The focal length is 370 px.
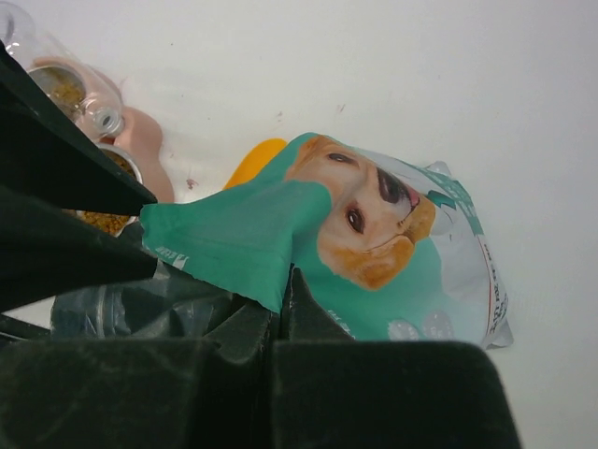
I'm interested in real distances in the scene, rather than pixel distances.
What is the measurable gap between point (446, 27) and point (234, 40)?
30.0cm

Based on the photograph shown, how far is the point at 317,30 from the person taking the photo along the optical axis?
0.52 meters

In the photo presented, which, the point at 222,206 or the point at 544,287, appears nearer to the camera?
the point at 222,206

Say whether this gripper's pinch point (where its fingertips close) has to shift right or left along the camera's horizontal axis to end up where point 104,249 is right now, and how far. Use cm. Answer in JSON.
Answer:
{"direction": "left", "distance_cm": 6.4}

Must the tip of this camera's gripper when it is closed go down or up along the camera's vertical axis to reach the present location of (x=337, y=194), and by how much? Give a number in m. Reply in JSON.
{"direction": "up", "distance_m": 0.035}

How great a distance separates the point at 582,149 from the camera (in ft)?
1.52

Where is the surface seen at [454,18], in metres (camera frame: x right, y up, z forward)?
(0.214, 0.291, 0.508)

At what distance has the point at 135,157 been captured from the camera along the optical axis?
0.46 m

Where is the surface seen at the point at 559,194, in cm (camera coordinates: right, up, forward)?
(32.4, 4.1, 45.6)

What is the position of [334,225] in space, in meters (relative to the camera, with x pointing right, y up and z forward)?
(0.015, 0.000, 0.171)

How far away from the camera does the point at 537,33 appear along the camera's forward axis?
1.623 feet

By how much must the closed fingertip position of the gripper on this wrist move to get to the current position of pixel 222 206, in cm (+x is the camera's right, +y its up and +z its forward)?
(-3.1, 2.9, 2.3)

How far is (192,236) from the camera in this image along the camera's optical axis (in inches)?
6.19

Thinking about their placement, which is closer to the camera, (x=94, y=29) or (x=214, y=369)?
(x=214, y=369)

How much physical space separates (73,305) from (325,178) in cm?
15.1

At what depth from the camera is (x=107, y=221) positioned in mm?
454

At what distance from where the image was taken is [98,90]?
1.442 ft

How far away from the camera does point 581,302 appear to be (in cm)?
43.3

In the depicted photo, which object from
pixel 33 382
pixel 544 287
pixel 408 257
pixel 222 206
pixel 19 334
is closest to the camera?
pixel 33 382

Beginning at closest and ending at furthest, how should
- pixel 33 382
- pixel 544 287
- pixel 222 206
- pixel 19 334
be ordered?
pixel 33 382
pixel 222 206
pixel 544 287
pixel 19 334

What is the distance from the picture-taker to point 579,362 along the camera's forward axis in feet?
1.39

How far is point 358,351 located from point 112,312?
0.20 m

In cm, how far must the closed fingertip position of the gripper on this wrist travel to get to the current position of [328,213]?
3.6

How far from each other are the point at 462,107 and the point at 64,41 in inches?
23.12

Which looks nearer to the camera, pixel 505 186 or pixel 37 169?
pixel 37 169

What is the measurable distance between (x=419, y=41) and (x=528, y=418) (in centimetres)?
49.5

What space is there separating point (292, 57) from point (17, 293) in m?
0.47
